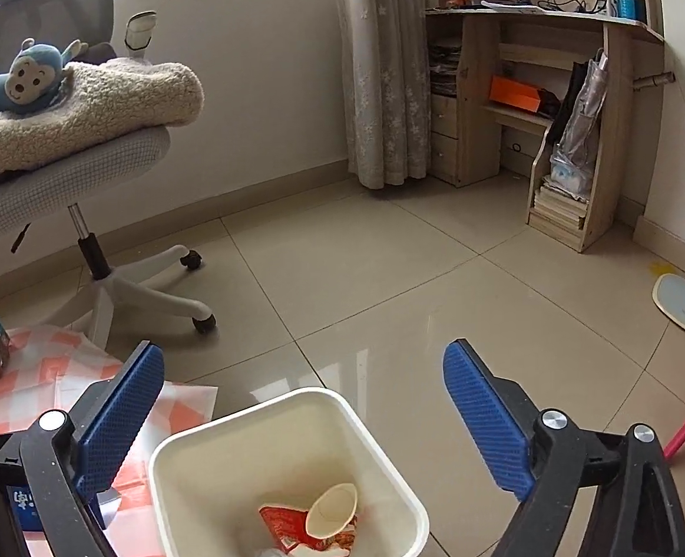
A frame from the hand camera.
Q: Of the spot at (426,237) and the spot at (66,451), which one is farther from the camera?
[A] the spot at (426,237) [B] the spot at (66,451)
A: [A] the spot at (426,237)
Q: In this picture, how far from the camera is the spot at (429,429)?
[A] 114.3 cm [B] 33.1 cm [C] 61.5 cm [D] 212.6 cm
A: [C] 61.5 cm
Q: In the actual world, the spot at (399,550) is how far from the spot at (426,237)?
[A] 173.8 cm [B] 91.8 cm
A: [B] 91.8 cm
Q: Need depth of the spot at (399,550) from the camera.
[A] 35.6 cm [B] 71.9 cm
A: [A] 35.6 cm
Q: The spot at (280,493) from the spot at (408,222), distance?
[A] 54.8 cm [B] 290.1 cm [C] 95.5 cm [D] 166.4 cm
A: [C] 95.5 cm
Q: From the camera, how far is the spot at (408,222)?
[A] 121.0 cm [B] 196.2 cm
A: [A] 121.0 cm
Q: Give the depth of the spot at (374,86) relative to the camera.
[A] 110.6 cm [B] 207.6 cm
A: [A] 110.6 cm
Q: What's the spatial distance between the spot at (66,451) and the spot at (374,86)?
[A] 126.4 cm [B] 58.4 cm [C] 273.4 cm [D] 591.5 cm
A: [A] 126.4 cm
